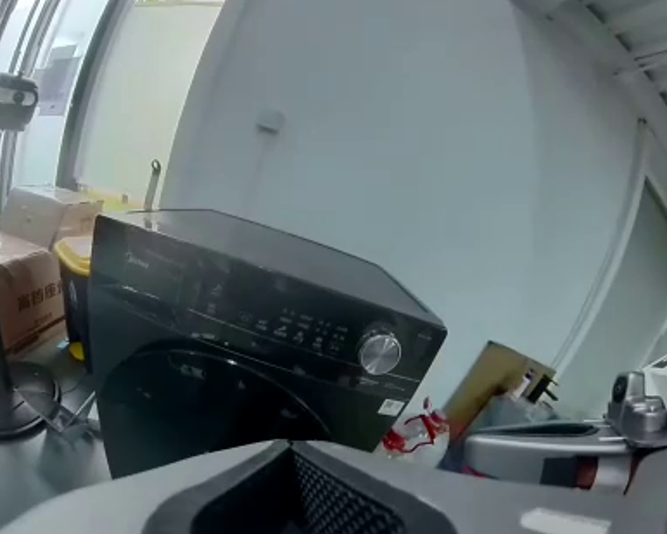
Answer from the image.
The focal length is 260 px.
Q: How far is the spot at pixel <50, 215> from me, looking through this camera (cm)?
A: 76.8 centimetres.
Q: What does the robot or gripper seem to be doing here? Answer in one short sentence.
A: It seems to be facing a black front-loading washing machine, perhaps to work with it, but no clear action is visible yet.
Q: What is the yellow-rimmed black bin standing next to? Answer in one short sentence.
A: It stands between the cardboard boxes and the black machine.
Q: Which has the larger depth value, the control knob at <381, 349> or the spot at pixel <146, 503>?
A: The control knob at <381, 349>.
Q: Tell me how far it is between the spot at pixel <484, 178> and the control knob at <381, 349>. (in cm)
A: 103.7 centimetres.
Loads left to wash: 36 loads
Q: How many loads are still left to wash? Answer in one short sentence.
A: There are 36 loads left to wash.
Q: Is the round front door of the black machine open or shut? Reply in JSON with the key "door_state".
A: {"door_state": "shut"}
